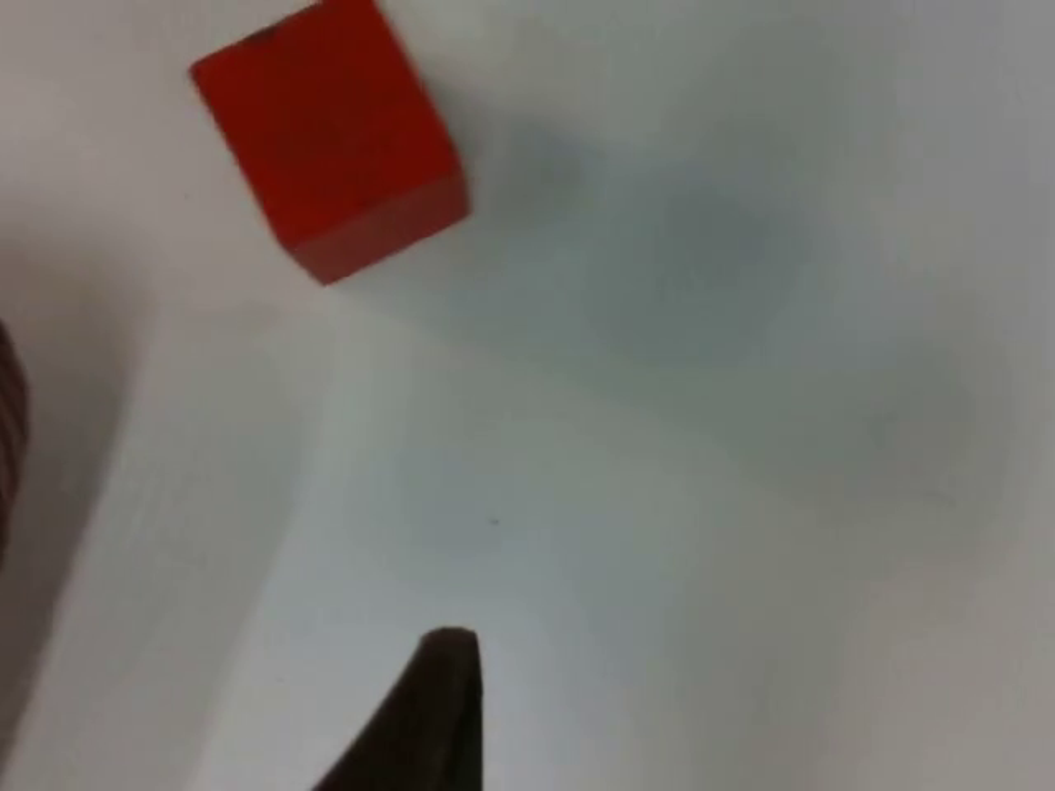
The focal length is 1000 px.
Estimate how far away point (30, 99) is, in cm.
28.5
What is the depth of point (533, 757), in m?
0.274
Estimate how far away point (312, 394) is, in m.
0.280
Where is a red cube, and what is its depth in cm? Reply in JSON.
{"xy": [335, 132], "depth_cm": 23.9}
